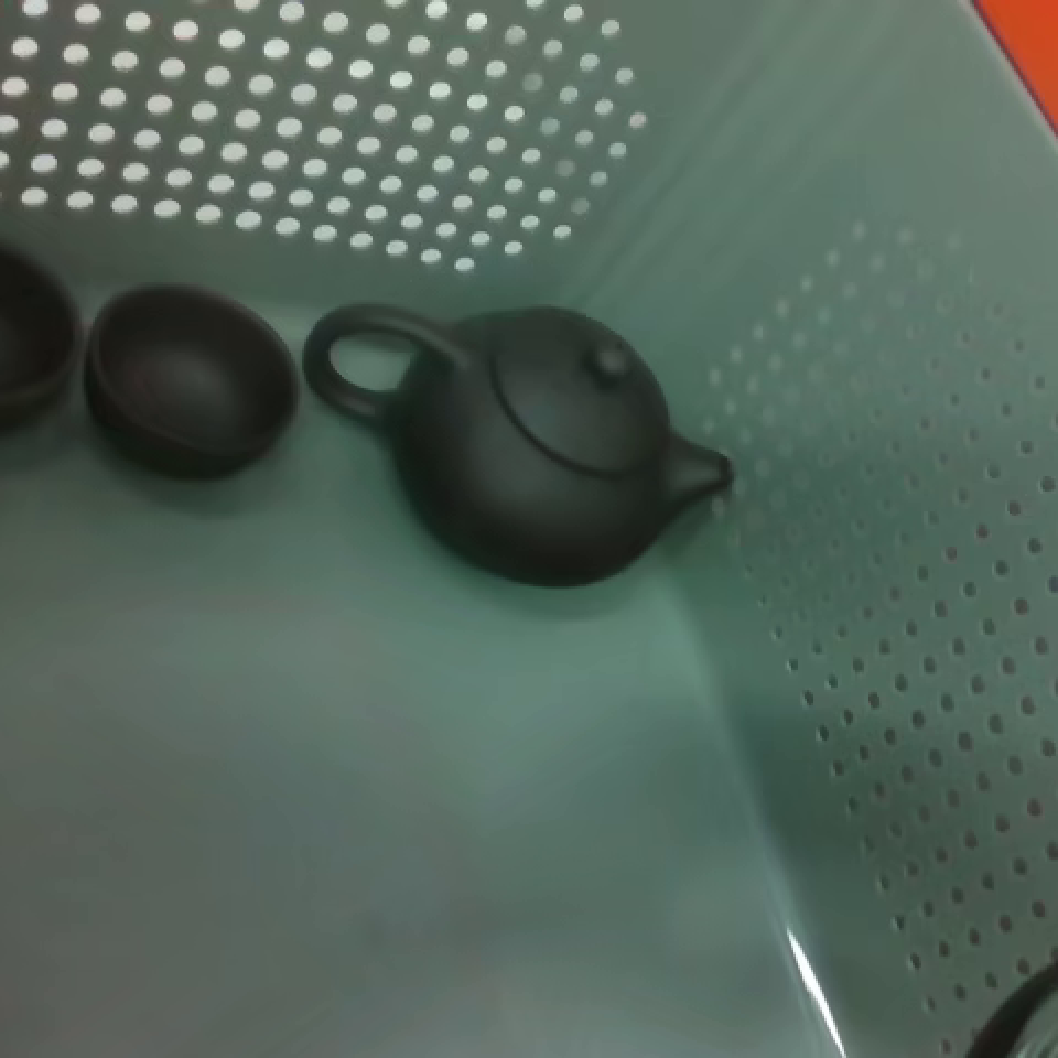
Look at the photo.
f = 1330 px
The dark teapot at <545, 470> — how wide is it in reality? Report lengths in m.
0.084 m.

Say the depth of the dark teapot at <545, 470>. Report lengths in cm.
34.0 cm.

